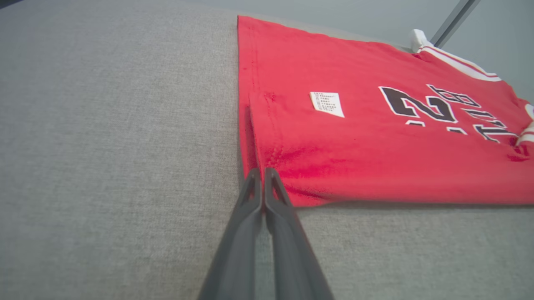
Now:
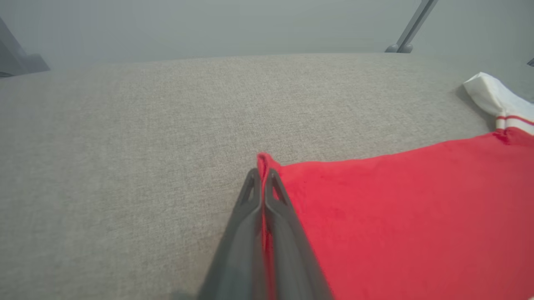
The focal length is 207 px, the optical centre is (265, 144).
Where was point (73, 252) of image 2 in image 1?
[148, 44]
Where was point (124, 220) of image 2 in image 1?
[176, 41]
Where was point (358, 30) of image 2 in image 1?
[382, 31]
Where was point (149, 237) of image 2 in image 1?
[187, 49]
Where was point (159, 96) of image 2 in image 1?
[208, 9]
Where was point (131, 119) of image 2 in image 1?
[190, 13]
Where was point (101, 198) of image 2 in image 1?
[166, 33]
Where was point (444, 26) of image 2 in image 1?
[469, 44]
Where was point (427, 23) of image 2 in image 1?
[451, 38]
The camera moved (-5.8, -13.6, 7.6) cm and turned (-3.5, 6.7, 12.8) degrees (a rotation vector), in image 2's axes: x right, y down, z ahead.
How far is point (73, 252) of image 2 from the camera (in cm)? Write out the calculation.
Match in image 1: (148, 44)
Lens distortion: too large to triangulate
Depth by eye ≈ 10.2 cm
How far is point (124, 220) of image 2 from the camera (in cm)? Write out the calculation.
Match in image 1: (176, 41)
Lens distortion: small
Corrected for the turn = (176, 41) rotated by (3.5, -6.7, -12.8) degrees = (118, 45)
Parallax in y = 45 − 220 = -175 px
Pixels from centre = 45 − 144 = -99 px
Depth = (focal length × move down − pixels from centre × move ahead) / parallax = (207 × (-13.6) − (-99) × 7.6) / (-175) = (-2815.2 − (-752.4)) / (-175) = -2062.8 / (-175) = 11.8 cm
